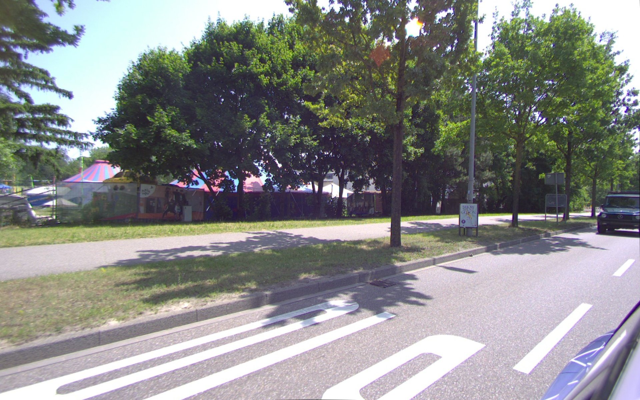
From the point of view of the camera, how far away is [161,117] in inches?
578

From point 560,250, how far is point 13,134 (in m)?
19.6

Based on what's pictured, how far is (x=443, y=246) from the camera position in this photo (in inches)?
366

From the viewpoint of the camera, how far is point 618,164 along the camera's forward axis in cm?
3057

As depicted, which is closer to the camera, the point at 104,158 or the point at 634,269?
the point at 634,269

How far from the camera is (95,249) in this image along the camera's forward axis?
24.2 ft

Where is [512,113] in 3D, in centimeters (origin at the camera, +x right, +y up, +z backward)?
(1020, 413, -1716)

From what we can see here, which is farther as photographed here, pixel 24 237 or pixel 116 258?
pixel 24 237

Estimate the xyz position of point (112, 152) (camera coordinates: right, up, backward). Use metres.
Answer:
(-9.11, 1.89, -14.84)

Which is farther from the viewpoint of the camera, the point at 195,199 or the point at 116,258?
the point at 195,199

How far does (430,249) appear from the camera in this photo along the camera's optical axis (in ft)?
28.4

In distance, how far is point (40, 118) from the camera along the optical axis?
41.7 ft

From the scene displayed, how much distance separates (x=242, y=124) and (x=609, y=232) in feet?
58.8

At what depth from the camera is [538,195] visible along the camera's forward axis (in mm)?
42937

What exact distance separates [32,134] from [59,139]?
950mm

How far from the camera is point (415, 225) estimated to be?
1493 centimetres

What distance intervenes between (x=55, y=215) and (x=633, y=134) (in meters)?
42.0

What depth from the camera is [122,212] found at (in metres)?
16.6

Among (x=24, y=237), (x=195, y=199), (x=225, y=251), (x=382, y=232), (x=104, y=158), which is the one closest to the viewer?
(x=225, y=251)

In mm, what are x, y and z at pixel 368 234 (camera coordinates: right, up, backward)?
(1849, -1280, -11619)

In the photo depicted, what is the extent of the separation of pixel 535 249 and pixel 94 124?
19.2m

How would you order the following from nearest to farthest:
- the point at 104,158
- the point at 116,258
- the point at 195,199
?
the point at 116,258 → the point at 104,158 → the point at 195,199

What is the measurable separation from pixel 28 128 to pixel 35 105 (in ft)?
5.04
